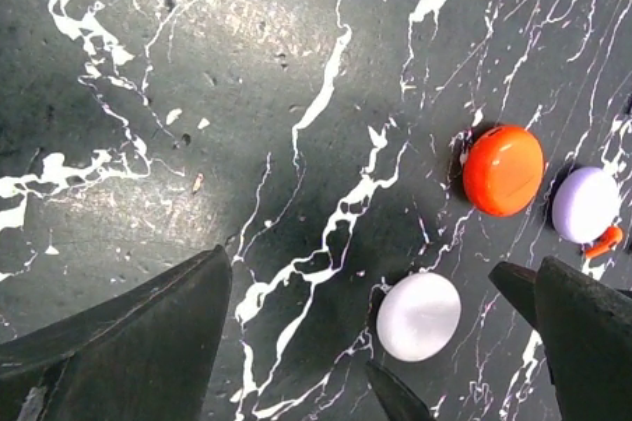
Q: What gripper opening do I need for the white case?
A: roughly 5.0 centimetres
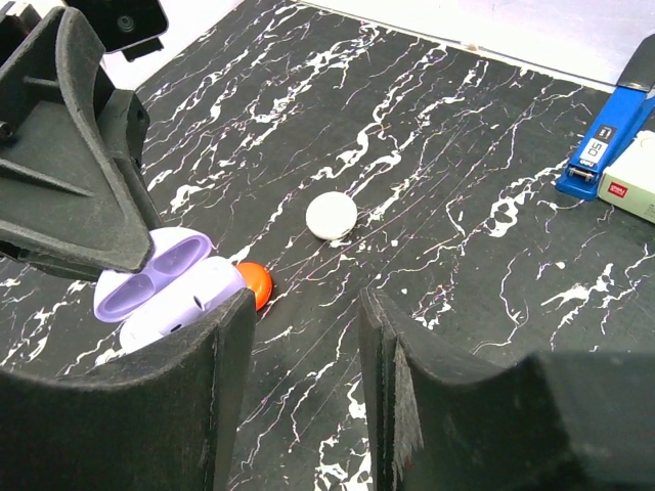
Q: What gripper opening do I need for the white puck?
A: roughly 5.0 centimetres
